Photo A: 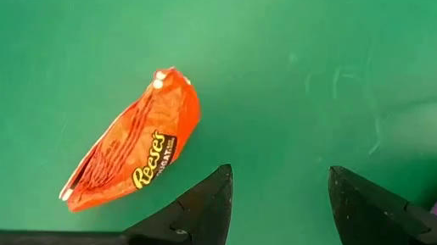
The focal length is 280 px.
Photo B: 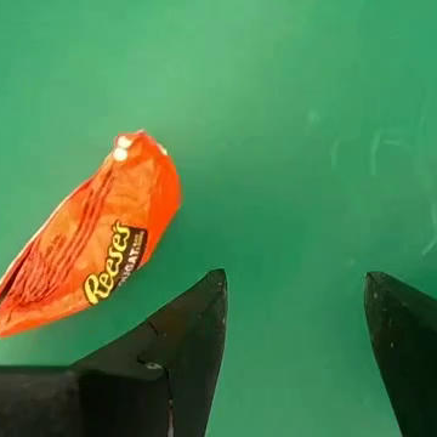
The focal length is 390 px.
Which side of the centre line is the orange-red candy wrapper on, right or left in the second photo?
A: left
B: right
A: left
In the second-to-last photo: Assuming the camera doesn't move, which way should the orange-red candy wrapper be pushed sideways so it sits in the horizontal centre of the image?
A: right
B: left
A: right
